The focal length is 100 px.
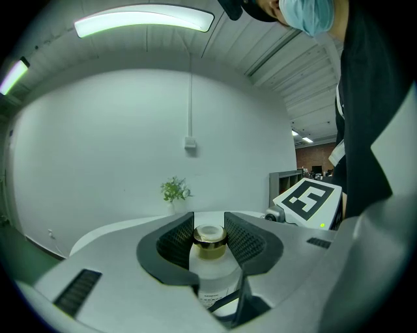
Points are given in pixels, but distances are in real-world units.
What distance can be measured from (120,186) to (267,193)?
5.324 ft

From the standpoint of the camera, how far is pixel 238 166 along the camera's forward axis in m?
1.029

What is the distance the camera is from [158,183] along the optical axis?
28.75 inches

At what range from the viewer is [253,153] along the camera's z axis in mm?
1129

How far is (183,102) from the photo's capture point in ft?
2.781

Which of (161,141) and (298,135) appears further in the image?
(298,135)

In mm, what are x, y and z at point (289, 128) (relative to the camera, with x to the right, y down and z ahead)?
(1666, -790, 1625)

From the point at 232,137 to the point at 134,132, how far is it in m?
0.931

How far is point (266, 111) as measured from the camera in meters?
1.334

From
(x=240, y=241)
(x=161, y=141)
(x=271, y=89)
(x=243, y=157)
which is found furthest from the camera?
(x=271, y=89)

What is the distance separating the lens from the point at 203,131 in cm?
90.5

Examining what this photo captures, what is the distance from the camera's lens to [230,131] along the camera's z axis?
40.07 inches

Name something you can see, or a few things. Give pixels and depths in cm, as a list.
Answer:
- gold cap (211, 235): 9.4 cm

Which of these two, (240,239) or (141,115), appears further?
(141,115)

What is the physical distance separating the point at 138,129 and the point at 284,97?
2.912 metres

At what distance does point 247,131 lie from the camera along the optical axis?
1.113 m

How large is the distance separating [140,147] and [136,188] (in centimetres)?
32.8

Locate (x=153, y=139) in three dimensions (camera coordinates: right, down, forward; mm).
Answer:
(-456, -224, 734)
